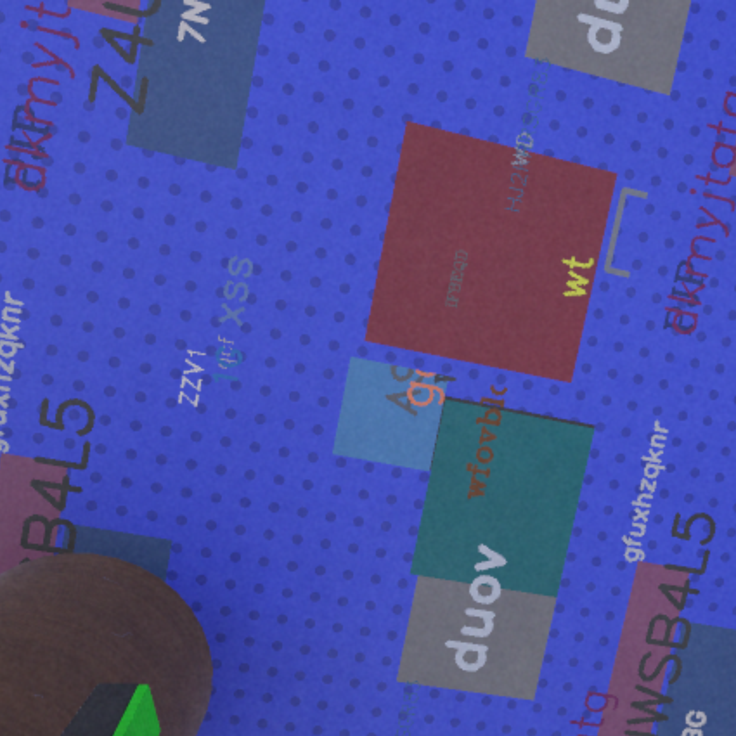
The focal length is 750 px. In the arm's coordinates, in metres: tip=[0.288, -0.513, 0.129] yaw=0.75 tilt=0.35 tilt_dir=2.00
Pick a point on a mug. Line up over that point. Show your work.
Mug: at (44, 671)
Going straight down, the gripper lands at: (413, 491)
Error right in the image ≈ -0.094 m
Error up in the image ≈ -0.023 m
Image right, in the arm's axes = (cos(yaw), sin(yaw)) = (cos(0.75), sin(0.75)) = (0.732, 0.682)
Image up, in the arm's axes = (-sin(yaw), cos(yaw)) = (-0.682, 0.732)
Move = error right · image right + error up · image up = -0.094 · (0.732, 0.682) + (-0.023) · (-0.682, 0.732) = (-0.053, -0.081) m
Target = tip + move = (0.288, -0.513) + (-0.053, -0.081) = (0.235, -0.594) m
Length of the move = √((-0.053)² + (-0.081)²) = 0.097 m
Already lined up (within 0.02 m)? 0.097 ≥ 0.02, so no
